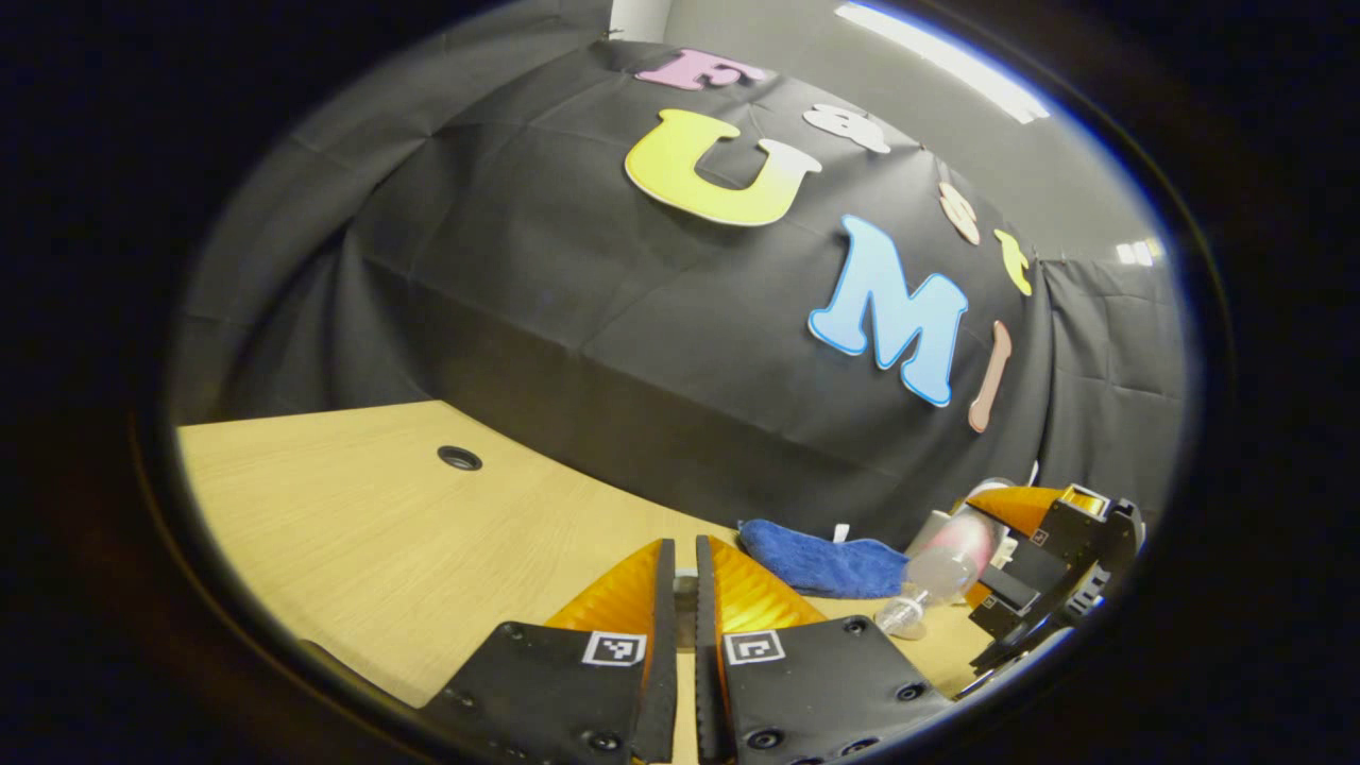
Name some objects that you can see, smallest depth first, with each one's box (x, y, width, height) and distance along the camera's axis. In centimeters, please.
blue cloth: [738, 520, 169, 79], 41.7 cm
yellow letter U: [625, 108, 196, 118], 47.4 cm
blue letter M: [809, 215, 159, 192], 53.4 cm

